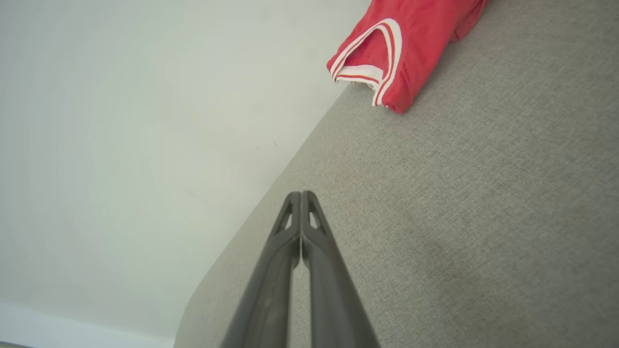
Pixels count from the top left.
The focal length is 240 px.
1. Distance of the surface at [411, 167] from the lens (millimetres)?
Looks like 215mm.
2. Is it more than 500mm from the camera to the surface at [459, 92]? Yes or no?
no
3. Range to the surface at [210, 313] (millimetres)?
Approximately 469mm.
